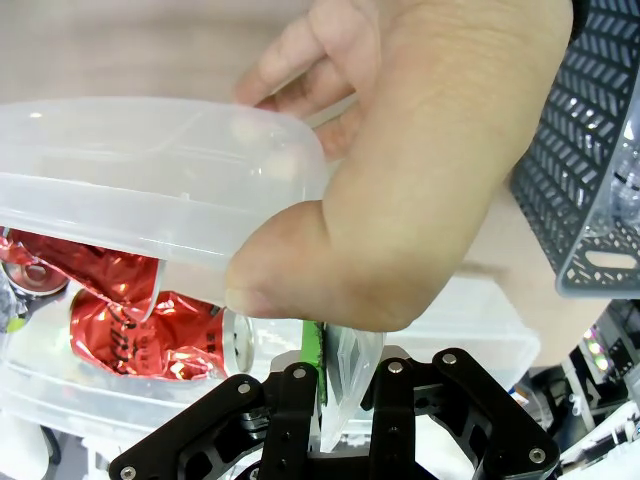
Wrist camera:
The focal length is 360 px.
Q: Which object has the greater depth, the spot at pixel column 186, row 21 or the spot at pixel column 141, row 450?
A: spot at pixel column 186, row 21
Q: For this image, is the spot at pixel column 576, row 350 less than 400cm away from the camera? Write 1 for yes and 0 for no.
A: 1
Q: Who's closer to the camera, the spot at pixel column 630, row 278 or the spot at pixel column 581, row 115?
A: spot at pixel column 581, row 115
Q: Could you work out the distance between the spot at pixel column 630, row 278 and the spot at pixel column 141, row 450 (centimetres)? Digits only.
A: 36.7
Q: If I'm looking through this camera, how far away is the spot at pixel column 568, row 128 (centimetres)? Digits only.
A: 21.0
